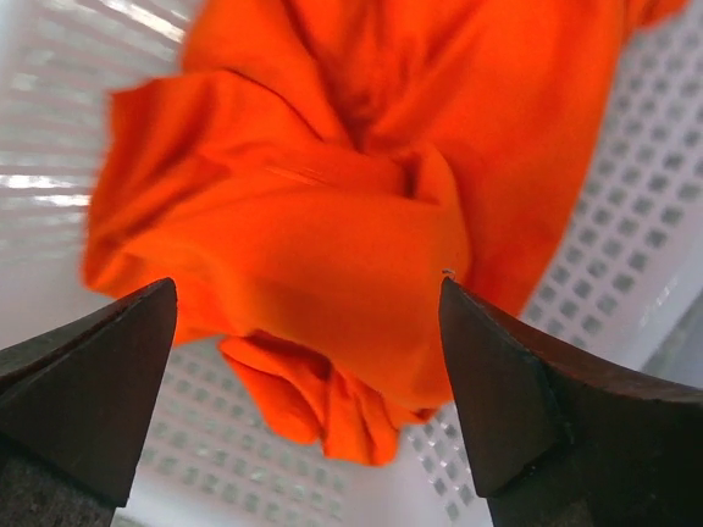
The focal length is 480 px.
Relative position in the image: is the white basket at (70, 21) right or left of the orange cloth at (378, 118)? Return JSON.
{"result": "left"}
If someone slid the orange cloth at (378, 118) over to the white basket at (70, 21), would it travel up or down in the frame? Return JSON.
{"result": "up"}
